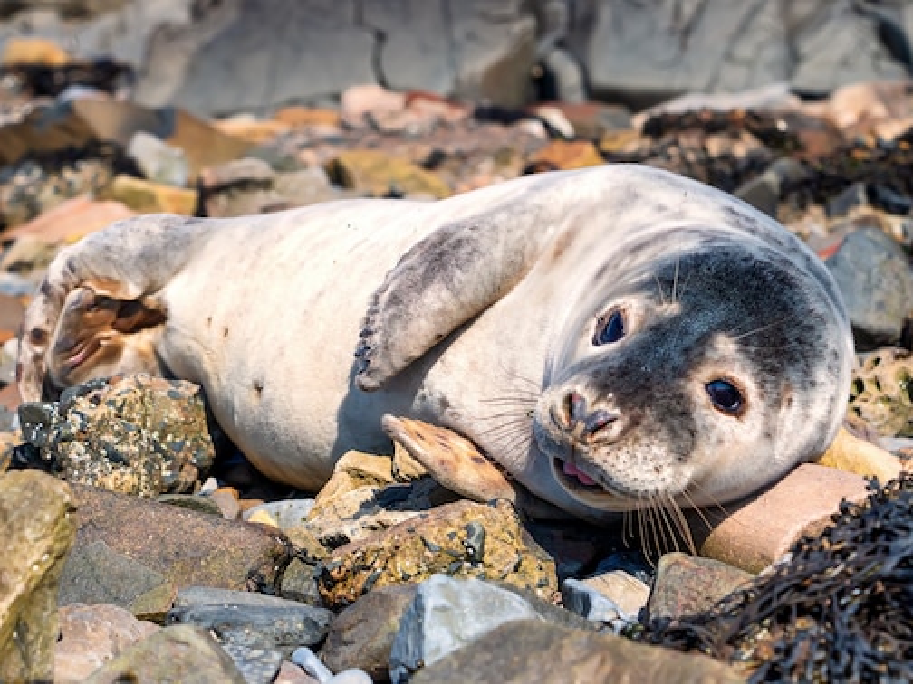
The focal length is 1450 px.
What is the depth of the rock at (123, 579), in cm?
363.5
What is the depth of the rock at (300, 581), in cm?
378.9
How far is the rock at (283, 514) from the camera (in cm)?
458.2
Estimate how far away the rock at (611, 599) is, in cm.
380.3
